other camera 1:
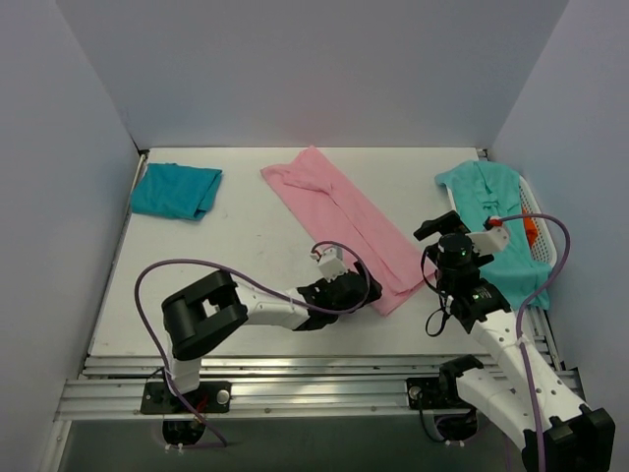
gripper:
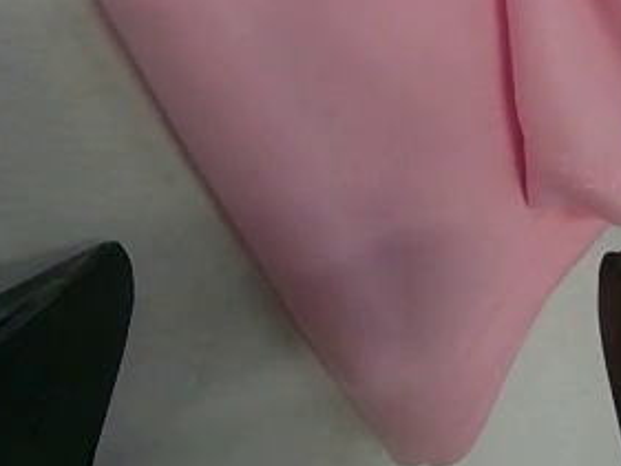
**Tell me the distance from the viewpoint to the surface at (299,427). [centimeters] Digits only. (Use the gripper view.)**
19.1

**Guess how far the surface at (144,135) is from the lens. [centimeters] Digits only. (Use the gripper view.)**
15.6

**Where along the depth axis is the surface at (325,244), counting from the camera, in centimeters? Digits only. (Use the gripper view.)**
18.4

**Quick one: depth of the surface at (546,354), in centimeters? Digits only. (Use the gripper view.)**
23.8

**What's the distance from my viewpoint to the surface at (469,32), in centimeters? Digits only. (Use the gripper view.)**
19.5

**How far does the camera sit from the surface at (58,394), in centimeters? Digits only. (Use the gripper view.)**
12.4

